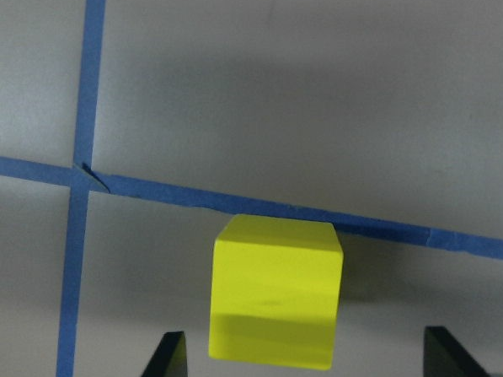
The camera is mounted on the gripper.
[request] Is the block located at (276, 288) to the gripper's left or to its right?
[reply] Left, I think.
